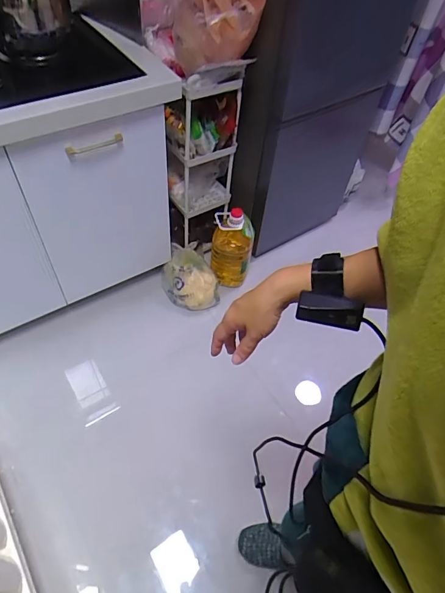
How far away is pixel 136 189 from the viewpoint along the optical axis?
1351 millimetres

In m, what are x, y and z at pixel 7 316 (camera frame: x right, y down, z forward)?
(-0.735, 0.070, 1.405)

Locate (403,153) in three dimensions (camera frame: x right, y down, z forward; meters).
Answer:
(0.751, -0.595, 1.702)

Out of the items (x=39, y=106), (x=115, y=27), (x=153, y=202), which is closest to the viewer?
(x=39, y=106)

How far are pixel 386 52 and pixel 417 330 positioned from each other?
1.510 metres

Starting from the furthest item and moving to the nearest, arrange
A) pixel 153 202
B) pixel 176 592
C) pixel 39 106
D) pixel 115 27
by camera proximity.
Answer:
pixel 176 592 > pixel 153 202 > pixel 115 27 > pixel 39 106

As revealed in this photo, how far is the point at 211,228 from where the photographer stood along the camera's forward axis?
1679 mm

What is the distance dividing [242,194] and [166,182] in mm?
292

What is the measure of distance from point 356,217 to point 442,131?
180.4 centimetres

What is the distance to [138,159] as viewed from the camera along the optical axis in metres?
1.235

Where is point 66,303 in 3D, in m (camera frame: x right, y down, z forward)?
(-0.589, 0.026, 1.548)

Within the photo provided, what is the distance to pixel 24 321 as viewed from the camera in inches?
57.30

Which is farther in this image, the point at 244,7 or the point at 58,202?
the point at 58,202

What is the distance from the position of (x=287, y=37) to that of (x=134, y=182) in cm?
60.8

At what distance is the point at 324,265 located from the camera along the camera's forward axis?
1.549 feet

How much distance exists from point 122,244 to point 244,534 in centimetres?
103.5

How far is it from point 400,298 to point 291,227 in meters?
1.452

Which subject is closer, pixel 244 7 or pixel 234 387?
pixel 244 7

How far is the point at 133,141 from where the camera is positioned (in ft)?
3.776

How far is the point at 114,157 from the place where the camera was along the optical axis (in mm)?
1149

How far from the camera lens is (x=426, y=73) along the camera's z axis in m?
1.528

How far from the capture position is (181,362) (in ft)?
5.068
